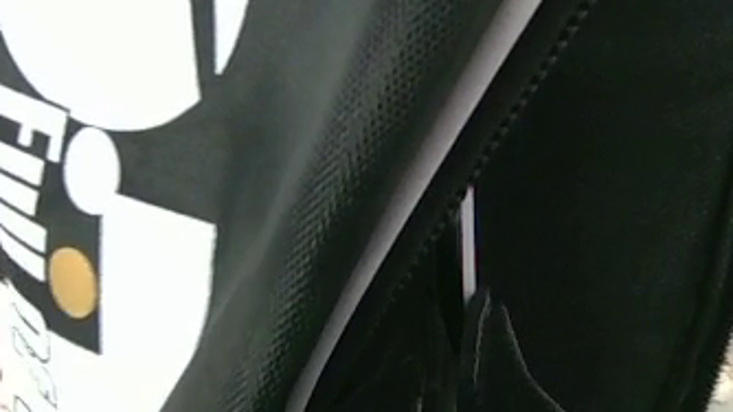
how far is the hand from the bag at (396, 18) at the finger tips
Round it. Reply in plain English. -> My estimate: 7 centimeters.
